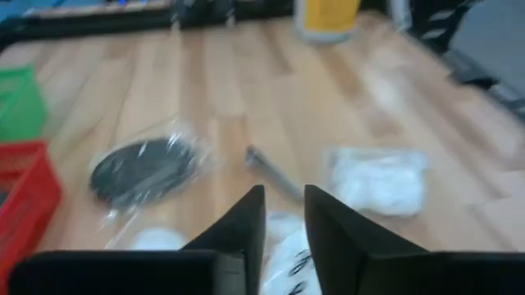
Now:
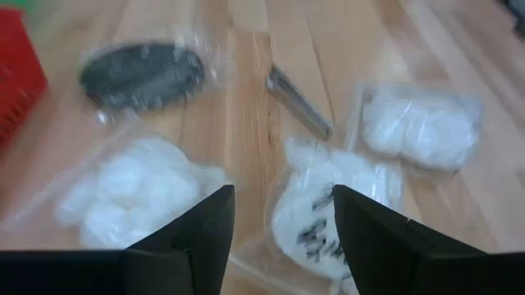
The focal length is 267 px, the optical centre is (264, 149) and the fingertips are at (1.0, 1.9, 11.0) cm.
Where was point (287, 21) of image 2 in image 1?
[259, 103]
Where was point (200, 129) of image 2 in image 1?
[194, 212]
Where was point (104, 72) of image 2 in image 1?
[109, 173]
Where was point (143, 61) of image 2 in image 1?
[140, 158]
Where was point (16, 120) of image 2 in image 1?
[38, 234]
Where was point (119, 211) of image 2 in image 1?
out of view
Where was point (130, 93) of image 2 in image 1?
[132, 189]
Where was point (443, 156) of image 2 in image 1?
[401, 204]
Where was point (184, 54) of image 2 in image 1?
[174, 146]
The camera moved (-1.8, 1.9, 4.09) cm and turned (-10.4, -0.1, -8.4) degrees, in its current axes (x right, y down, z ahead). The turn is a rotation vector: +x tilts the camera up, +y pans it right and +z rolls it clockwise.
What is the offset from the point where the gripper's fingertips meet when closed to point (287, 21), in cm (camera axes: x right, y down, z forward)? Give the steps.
In image 1: (259, 103)
Lens distortion: small
With the camera's turn undone = (259, 103) rotated by (10.4, 0.1, 8.4) degrees = (270, 51)
Parallax in y = 51 - 21 = 30 px
Pixels from centre = 51 - 149 = -98 px
Depth = (focal length · move down - pixels from centre · move ahead) / parallax = (267 · 1.9 - (-98) · 4.09) / 30 = (507.3 - (-400.82)) / 30 = 908.12 / 30 = 30.3 cm
Right of the camera ≈ 2.7 cm
Down from the camera ≈ -14.7 cm
From the fingertips = (right, down, depth) - fingertips = (2.7, -14.7, 30.3) - (1.0, 1.9, 11.0) = (1.7, -16.6, 19.3) cm
Between the fingers? no
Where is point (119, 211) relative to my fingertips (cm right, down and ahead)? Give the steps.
In image 1: out of view, so can't triangulate
Depth by eye ≈ 13.9 cm
Right of the camera = (x - centre x) · depth / focal length = (119 - 264) · 13.9 / 267 = -7.5 cm
Down from the camera = (y - centre y) · depth / focal length = (211 - 149) · 13.9 / 267 = 3.2 cm
From the fingertips = (right, down, depth) - fingertips = (-7.5, 3.2, 13.9) - (1.0, 1.9, 11.0) = (-8.5, 1.3, 2.9) cm
Between the fingers? no
